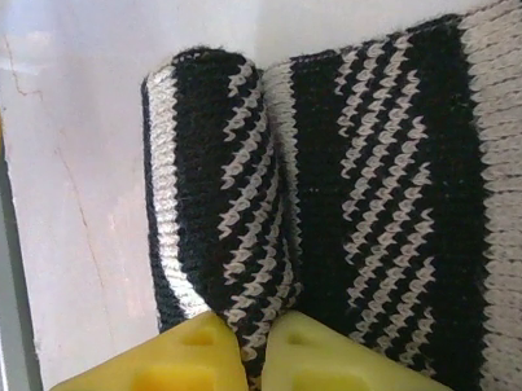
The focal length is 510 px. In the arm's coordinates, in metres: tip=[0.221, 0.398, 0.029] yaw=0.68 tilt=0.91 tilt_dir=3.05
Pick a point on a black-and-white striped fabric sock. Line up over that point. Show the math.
Black-and-white striped fabric sock: pixel (441, 187)
Going straight down, the gripper lands at: (292, 330)
Offset right in the picture ≈ 0.033 m
Offset up in the picture ≈ 0.028 m
Picture right, in the arm's axes = (cos(yaw), sin(yaw)) = (cos(0.68), sin(0.68)) = (0.778, 0.629)
Picture up, in the arm's axes = (-sin(yaw), cos(yaw)) = (-0.629, 0.778)
Move = offset right × picture right + offset up × picture up = 0.033 × (0.778, 0.629) + 0.028 × (-0.629, 0.778) = (0.008, 0.043) m
Target = tip + move = (0.221, 0.398) + (0.008, 0.043) = (0.229, 0.441) m
Distance to move = √(0.008² + 0.043²) = 0.044 m
Lined up to begin with (within 0.02 m)? 0.044 ≥ 0.02, so no
